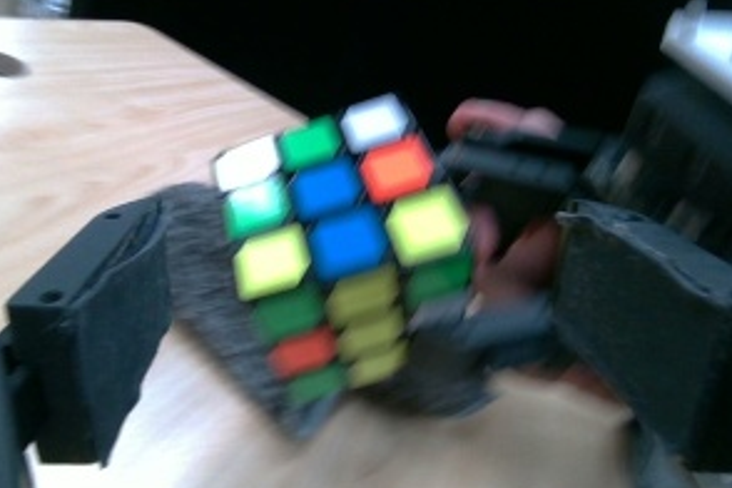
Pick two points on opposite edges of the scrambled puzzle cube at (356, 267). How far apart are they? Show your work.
Real span ~ 7.5 cm
Edge pixels: (305, 125), (393, 371)
Span in the image = sqrt((393 - 305)**2 + (371 - 125)**2) = 261 px
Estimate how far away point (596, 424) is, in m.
0.335
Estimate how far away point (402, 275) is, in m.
0.130
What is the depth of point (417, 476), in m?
0.246
